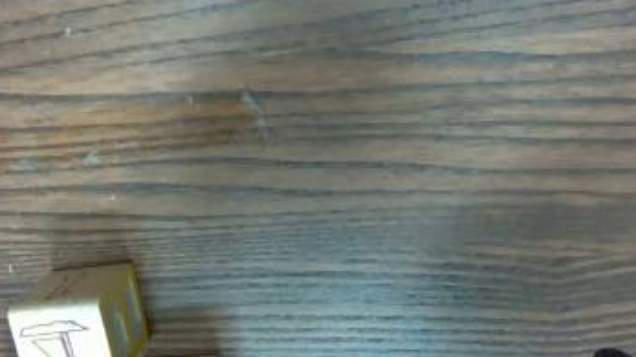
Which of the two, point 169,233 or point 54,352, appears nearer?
point 54,352

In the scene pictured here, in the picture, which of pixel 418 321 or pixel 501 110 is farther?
pixel 418 321

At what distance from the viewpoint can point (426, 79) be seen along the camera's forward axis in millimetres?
183

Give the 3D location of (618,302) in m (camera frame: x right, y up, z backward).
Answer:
(0.099, -0.041, -0.200)

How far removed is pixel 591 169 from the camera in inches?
7.41

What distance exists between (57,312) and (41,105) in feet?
0.220

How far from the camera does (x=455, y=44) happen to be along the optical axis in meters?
0.180

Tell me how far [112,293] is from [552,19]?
0.521 ft

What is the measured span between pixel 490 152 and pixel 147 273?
122mm

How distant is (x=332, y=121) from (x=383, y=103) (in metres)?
0.017

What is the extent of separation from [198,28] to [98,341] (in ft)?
0.331

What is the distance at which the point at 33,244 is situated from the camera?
8.07 inches

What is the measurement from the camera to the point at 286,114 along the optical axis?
188 mm

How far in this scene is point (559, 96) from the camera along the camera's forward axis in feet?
0.599

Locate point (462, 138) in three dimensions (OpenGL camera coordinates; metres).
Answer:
(0.045, 0.013, -0.188)

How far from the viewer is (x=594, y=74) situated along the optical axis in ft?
0.591

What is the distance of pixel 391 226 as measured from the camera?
7.73 inches

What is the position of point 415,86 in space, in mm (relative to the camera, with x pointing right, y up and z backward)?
(30, 28, -184)

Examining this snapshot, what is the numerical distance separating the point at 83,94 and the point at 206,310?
8.5 centimetres

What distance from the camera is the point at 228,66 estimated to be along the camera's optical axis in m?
0.185

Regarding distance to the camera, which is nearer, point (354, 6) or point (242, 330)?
point (354, 6)
